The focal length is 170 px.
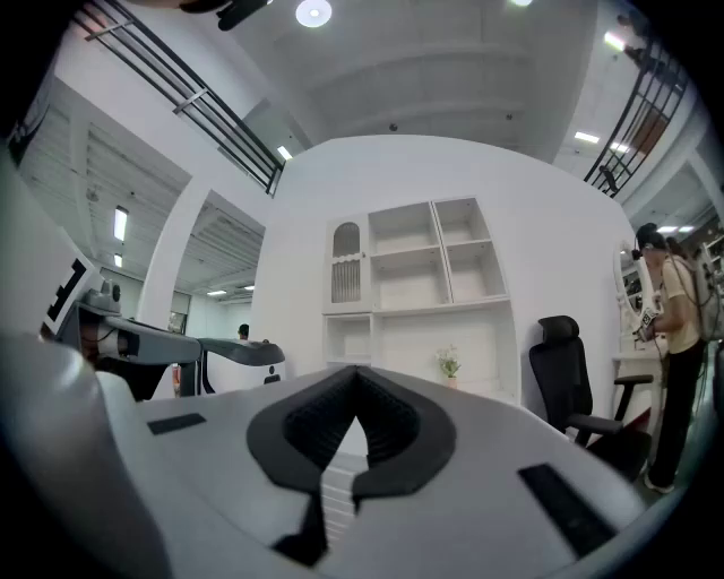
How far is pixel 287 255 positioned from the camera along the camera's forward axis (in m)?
1.556

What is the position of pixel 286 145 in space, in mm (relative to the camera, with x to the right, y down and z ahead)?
(-2018, -3781, 3648)

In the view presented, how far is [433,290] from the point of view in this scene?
1.032m

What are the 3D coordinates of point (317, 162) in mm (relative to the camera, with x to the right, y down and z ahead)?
(-585, -1631, 1952)

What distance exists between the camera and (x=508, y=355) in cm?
66.4

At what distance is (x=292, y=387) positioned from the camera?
0.076m

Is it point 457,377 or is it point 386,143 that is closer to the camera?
point 457,377

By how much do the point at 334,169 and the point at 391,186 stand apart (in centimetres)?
84.3

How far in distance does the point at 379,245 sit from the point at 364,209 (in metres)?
0.403

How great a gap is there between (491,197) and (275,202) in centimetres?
236.1

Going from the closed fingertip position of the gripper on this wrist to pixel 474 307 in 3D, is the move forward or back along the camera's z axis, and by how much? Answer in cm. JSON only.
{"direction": "forward", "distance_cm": 70.3}

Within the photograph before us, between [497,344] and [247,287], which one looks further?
[247,287]

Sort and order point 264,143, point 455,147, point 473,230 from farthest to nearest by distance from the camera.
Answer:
point 264,143 > point 455,147 > point 473,230

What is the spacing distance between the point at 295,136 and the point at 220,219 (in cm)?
269.1

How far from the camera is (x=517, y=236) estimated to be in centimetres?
90.9

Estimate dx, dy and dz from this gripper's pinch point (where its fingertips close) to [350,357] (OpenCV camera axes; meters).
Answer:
(-0.059, 0.380, 0.854)

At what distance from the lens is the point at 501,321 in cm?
74.9

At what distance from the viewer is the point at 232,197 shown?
1482 millimetres

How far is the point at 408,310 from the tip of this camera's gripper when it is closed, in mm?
773

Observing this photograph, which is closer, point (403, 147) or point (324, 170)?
point (403, 147)

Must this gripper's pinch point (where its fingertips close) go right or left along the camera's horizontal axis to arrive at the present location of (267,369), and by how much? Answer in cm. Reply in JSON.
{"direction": "left", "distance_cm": 55.0}

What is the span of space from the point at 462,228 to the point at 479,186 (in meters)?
0.484

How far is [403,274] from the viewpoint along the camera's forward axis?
113.1 cm

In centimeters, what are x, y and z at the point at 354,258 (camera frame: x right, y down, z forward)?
(-3.9, -15.4, 98.6)

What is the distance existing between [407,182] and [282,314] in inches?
62.05

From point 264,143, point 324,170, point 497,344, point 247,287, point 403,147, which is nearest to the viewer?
point 497,344

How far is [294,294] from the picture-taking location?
4.524ft
